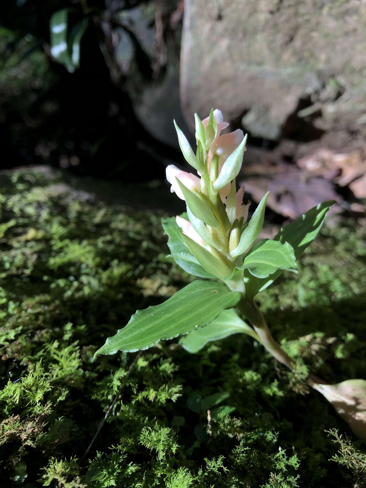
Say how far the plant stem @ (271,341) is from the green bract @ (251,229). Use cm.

Roughly 3.5 centimetres in a straight line.

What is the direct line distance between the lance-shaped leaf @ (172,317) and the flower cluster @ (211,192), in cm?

Approximately 2.9 centimetres.

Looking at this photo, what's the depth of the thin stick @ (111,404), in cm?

It's 8.6 centimetres away.

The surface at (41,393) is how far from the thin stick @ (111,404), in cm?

That's roughly 1.7 centimetres.

